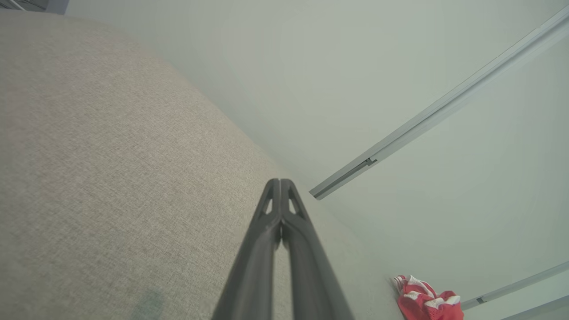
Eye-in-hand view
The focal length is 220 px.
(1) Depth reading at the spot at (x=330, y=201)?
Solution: 86 cm
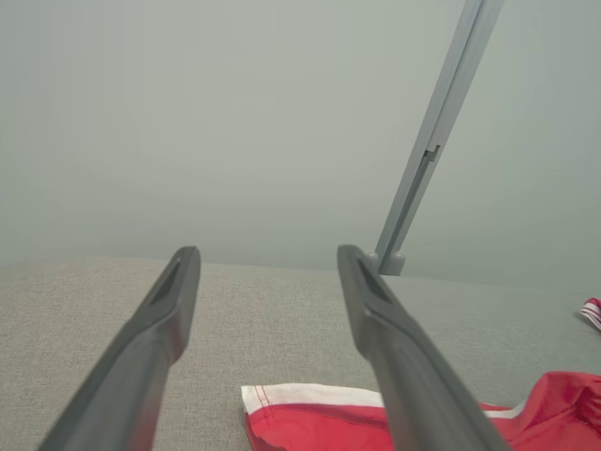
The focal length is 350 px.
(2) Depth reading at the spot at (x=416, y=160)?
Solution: 73 cm
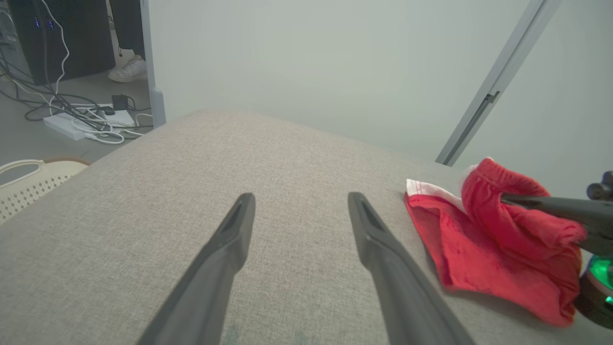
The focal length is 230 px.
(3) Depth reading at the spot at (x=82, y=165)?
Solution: 58 cm
